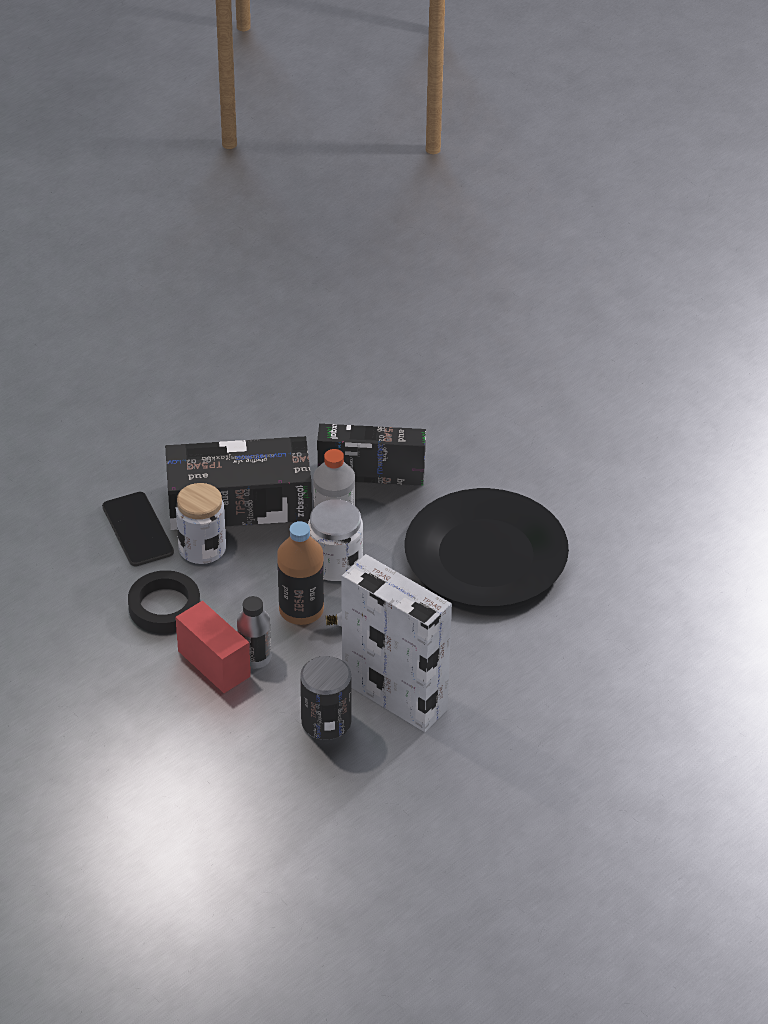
Range to the surface at [389, 588]? 12.0 feet
How far apart are the plate located at [486, 547] and the jar located at [200, 523] in real space, point to point? 1.5 feet
Give me the depth of the jar located at [200, 523]. 12.9 feet
The phone located at [137, 529] is less than 30 feet from camera, true? Answer yes or no. yes
How far off is the plate located at [486, 547] from whoever took this picture? 13.2 feet
I want to know how far the surface at [284, 565] is from the camera. 12.6 feet
camera to the surface at [170, 472] distance pls 13.2 feet
